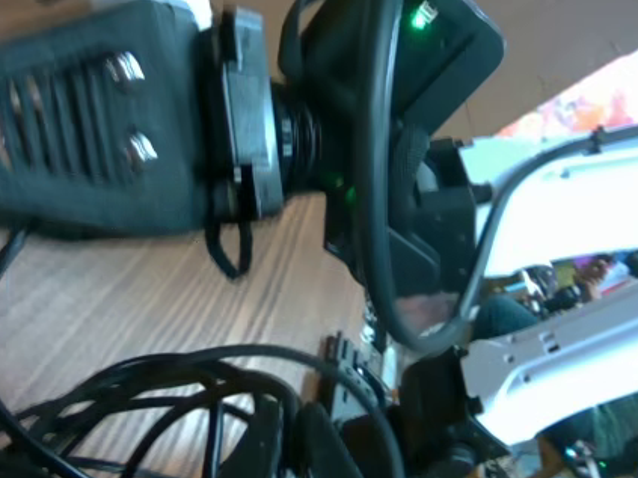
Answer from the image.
<question>I want to know how far the surface at (x=80, y=50) is from the camera. Give it in metres. Answer in JSON.</question>
<answer>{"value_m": 0.114}</answer>
<question>Depth reading at the surface at (x=435, y=202) (metres)? Answer in JSON.</question>
<answer>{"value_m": 0.218}</answer>
<question>Relative to the surface at (x=27, y=391), how far back does the surface at (x=186, y=312) sit (metres)? Answer in JSON.</question>
<answer>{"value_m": 0.131}</answer>
<question>Depth estimate for the surface at (x=233, y=18), please. Give it in metres. Answer in JSON.</question>
<answer>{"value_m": 0.136}</answer>
<question>From the camera's point of view, is the surface at (x=543, y=210) more than 0.46 metres away? Answer in JSON.</question>
<answer>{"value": false}</answer>
<question>How far off is the surface at (x=77, y=453) from whoever took this picture (metres)? Answer in JSON.</question>
<answer>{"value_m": 0.272}</answer>
